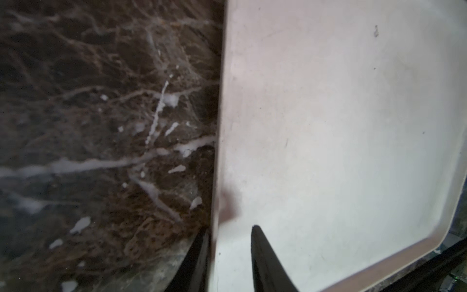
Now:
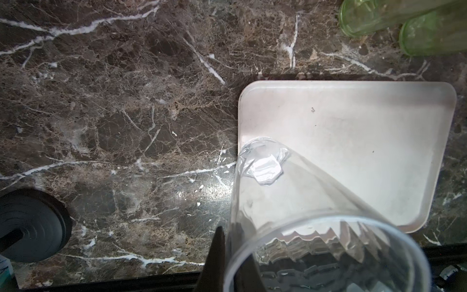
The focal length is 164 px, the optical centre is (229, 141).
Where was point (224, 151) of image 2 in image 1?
[172, 98]
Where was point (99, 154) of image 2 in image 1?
out of view
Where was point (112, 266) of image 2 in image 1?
out of view
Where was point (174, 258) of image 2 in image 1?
out of view
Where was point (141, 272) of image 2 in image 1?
out of view
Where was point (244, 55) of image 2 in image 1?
out of view
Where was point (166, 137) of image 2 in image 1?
out of view
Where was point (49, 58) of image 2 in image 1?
out of view
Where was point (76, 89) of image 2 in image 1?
out of view
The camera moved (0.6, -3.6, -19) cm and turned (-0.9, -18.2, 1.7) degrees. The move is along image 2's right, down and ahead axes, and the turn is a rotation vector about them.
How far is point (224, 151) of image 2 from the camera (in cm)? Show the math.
Same point in image 1: (172, 98)
Lens distortion: small
Corrected for the turn = (172, 98) rotated by (0.9, 18.2, -1.7) degrees = (225, 99)
Shift in y = 99 - 151 = -52 px
Pixels from centre = 99 - 141 = -42 px
Depth = (focal length × move down - pixels from centre × move ahead) / shift = (164 × (-3.6) - (-42) × (-19)) / (-52) = (-590.4 - 798) / (-52) = -1388.4 / (-52) = 26.7 cm
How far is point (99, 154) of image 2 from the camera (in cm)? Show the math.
Same point in image 1: out of view, so can't triangulate
Depth ≈ 25.7 cm
